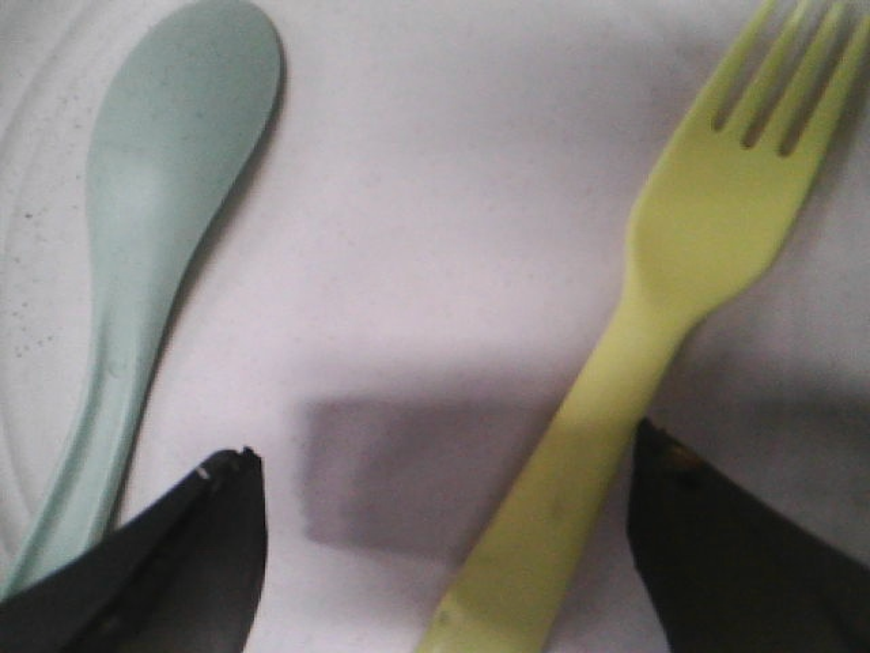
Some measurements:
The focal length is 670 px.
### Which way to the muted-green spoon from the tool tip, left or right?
left

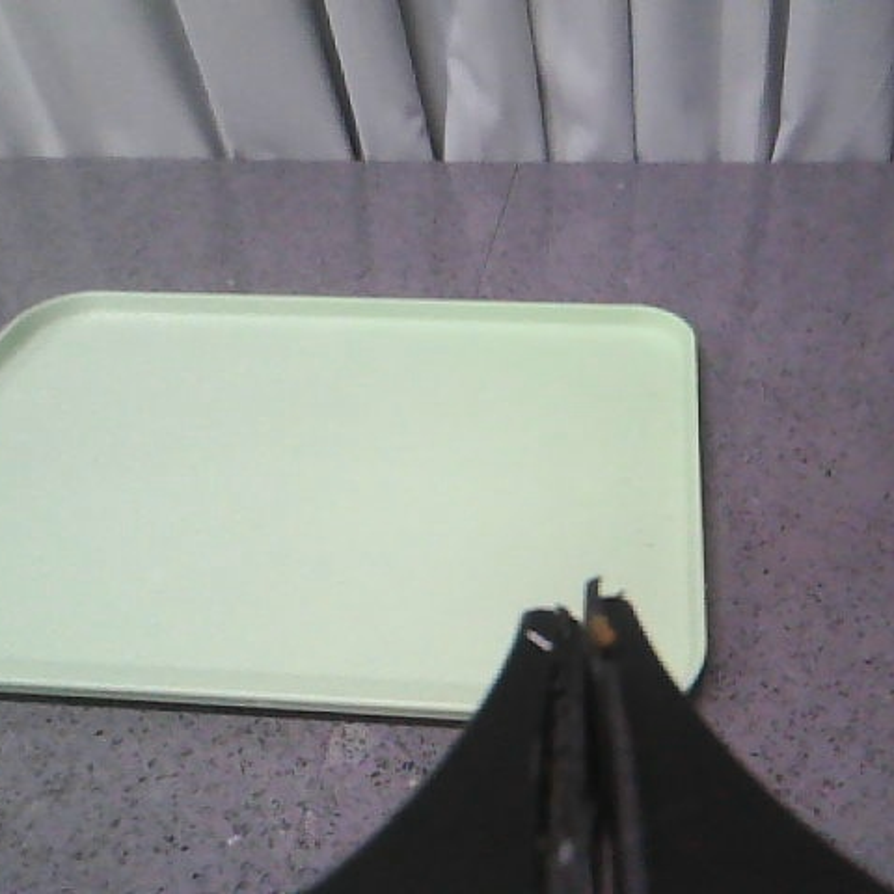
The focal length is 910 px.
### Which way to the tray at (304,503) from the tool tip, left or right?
left

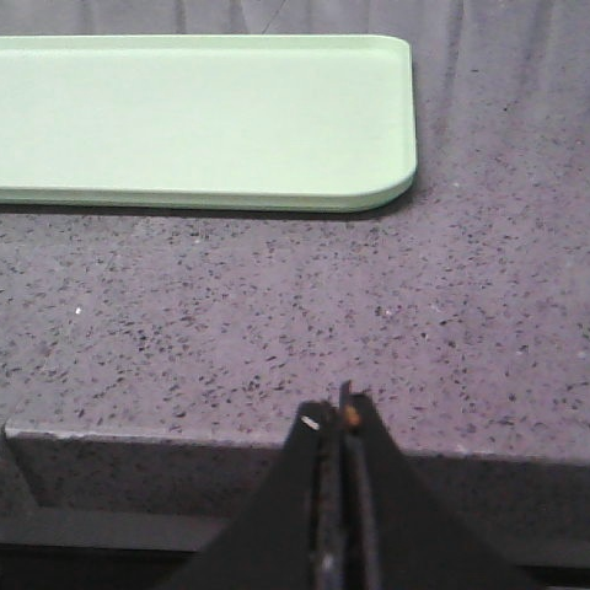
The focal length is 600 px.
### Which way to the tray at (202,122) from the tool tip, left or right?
left

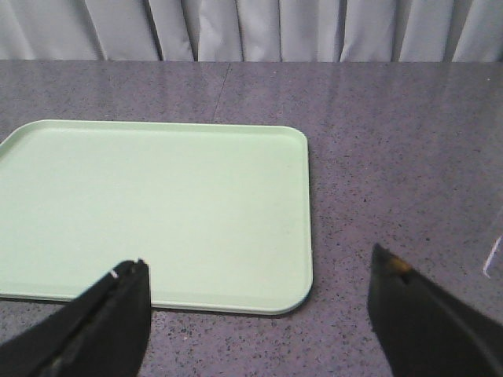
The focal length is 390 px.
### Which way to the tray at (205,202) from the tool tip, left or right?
left

